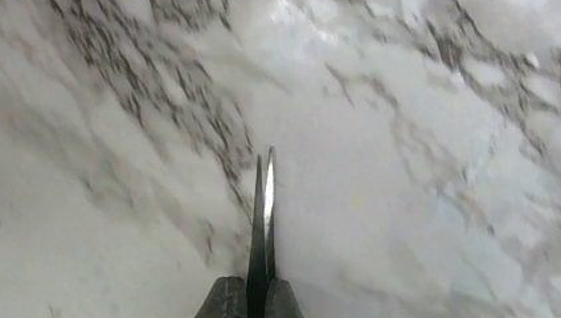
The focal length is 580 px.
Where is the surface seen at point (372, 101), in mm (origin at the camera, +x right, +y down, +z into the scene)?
(22, -14, 143)

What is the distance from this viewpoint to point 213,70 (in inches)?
5.76

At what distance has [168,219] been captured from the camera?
15.2 cm

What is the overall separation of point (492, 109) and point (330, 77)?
0.040 meters

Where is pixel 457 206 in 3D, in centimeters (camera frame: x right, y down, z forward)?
(4.4, 1.2, 14.3)

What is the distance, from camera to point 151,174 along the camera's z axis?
5.94 inches

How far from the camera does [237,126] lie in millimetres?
147

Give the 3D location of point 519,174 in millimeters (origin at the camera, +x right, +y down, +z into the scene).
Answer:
(59, 4, 141)

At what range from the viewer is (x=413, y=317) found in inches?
5.81

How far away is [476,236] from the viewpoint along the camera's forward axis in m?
0.144

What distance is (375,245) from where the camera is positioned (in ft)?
0.481

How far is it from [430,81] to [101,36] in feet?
0.271

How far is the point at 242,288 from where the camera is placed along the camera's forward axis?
13.2cm

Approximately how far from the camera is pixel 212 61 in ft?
0.479

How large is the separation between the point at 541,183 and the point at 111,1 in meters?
0.115

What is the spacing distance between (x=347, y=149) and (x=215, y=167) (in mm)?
34

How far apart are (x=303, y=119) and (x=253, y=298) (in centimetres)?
4.7
